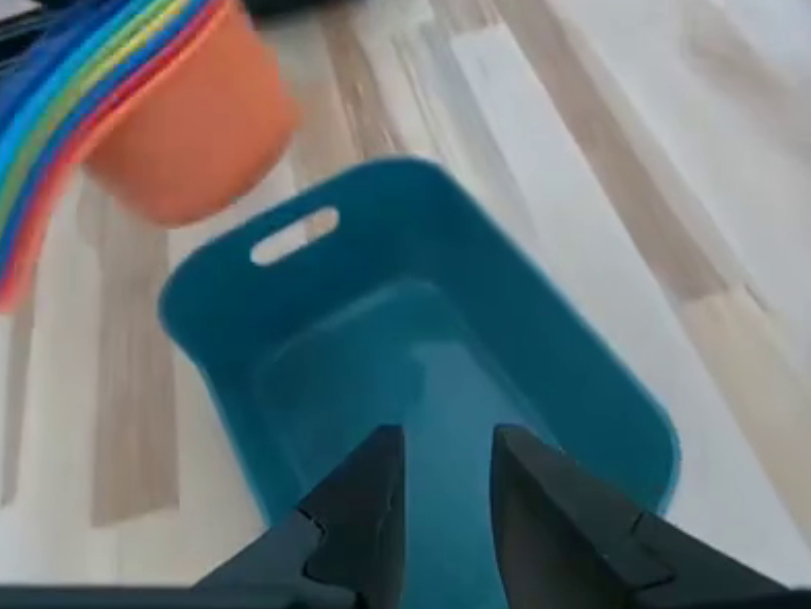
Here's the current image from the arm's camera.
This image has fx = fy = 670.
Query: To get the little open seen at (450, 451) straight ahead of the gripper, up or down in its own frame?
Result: down
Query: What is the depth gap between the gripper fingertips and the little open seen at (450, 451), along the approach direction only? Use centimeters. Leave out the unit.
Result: 18.3
